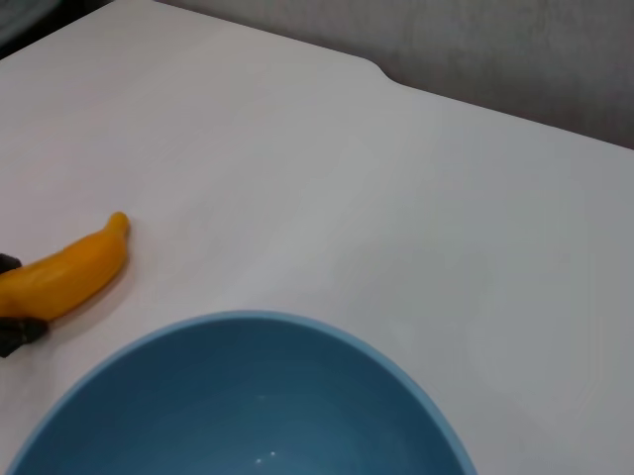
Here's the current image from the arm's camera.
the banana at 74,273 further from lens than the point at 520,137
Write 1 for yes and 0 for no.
0
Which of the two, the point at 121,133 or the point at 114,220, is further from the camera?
the point at 121,133
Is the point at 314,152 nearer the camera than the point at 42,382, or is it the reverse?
the point at 42,382
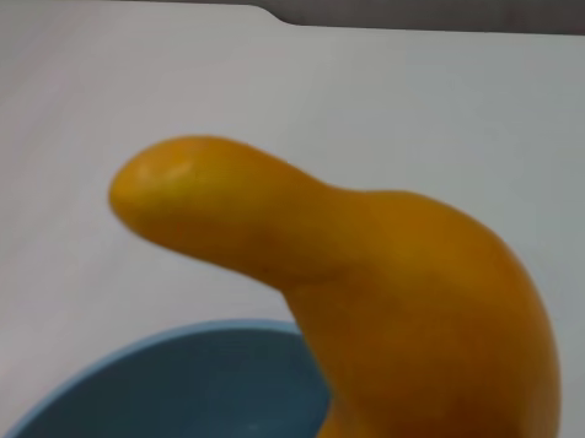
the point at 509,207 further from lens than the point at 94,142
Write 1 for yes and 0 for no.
0
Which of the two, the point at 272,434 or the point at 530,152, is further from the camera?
the point at 530,152
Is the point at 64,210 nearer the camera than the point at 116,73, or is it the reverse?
the point at 64,210
